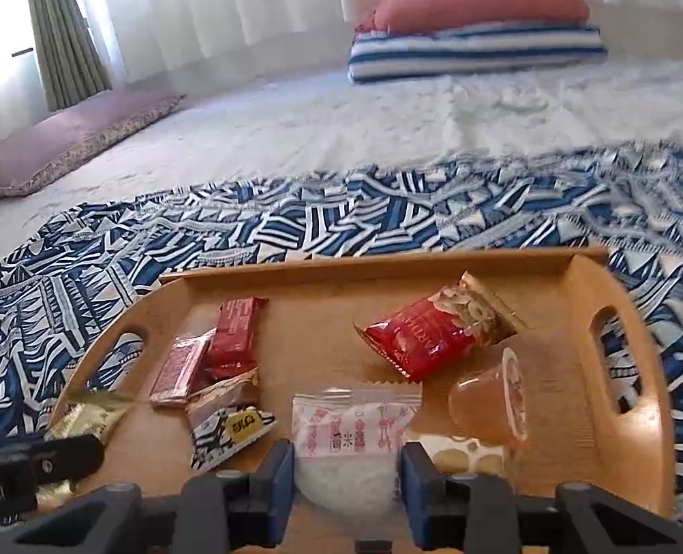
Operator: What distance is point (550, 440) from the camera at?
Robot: 0.239 metres
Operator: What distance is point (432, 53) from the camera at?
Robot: 1.123 metres
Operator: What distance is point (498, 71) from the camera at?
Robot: 1.090 metres
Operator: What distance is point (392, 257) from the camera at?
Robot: 0.392 metres
